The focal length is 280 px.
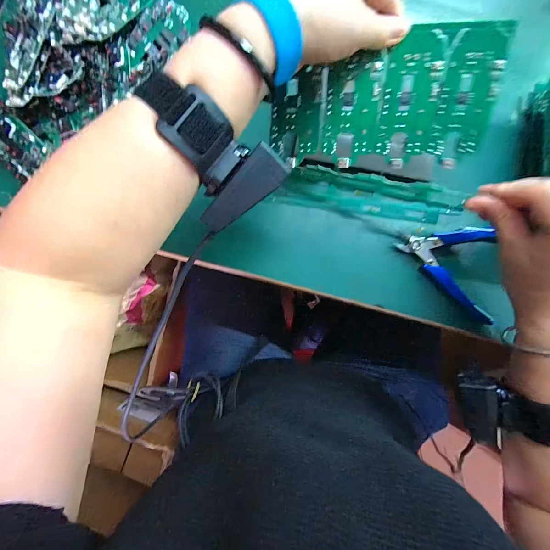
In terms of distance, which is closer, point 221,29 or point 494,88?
point 221,29

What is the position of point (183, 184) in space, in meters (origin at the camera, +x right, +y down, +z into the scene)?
(-0.060, -0.059, 0.183)

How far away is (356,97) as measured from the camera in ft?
0.781

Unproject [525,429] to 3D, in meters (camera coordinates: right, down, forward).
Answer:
(0.225, 0.138, 0.251)

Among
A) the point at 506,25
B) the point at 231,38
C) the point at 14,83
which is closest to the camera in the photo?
the point at 231,38

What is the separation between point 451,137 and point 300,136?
136 millimetres

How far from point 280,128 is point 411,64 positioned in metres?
0.117

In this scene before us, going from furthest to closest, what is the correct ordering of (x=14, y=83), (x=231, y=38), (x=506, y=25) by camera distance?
(x=14, y=83)
(x=506, y=25)
(x=231, y=38)

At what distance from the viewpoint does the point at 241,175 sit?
19.4 cm

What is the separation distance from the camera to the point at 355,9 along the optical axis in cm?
18.2

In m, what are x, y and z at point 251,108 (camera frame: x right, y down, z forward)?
(-0.016, -0.112, 0.188)

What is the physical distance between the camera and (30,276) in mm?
146

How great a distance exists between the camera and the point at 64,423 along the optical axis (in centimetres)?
14.1

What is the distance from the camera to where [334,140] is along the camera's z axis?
250mm

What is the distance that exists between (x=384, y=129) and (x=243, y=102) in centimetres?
13.8

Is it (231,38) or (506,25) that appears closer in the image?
(231,38)

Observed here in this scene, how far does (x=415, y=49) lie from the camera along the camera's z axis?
0.734 feet

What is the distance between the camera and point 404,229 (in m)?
0.302

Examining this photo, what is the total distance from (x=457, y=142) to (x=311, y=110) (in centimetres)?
13.7

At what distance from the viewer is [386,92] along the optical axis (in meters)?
0.237

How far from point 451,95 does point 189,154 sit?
226mm

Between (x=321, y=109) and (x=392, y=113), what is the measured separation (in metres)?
0.062
